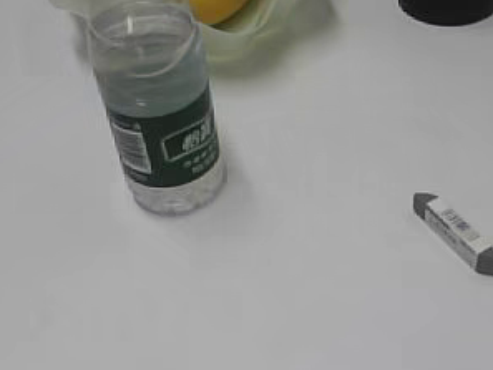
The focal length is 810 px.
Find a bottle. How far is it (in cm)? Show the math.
Pixel: (146, 45)
Opposite edges: (93, 70), (201, 43)
Apparent size = sqrt((201 - 93)^2 + (70 - 43)^2) = 111 px
Physical size ≈ 5.7 cm
Distance from the camera = focal length * physical size / apparent size = 810 * 5.7 / 111 = 41.6 cm
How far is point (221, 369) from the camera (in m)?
0.409
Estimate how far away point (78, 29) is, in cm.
62.2
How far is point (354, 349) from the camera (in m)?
0.411
